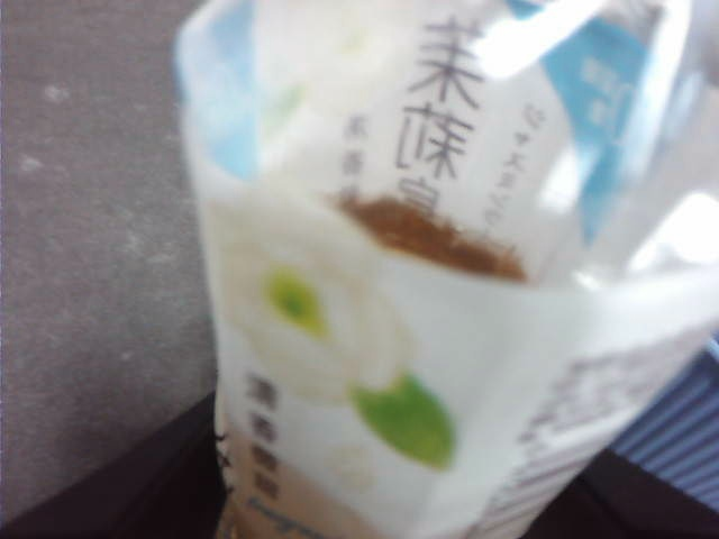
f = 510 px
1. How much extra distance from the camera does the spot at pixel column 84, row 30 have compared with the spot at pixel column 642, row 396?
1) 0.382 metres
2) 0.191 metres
2
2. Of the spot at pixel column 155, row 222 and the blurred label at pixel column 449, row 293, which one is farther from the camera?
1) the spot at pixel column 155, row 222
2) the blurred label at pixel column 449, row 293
1
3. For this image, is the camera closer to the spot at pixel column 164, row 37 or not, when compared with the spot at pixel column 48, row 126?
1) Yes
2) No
2
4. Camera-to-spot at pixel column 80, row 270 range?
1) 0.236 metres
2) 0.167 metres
1
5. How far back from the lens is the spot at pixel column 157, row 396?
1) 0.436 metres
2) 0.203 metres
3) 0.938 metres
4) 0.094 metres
2
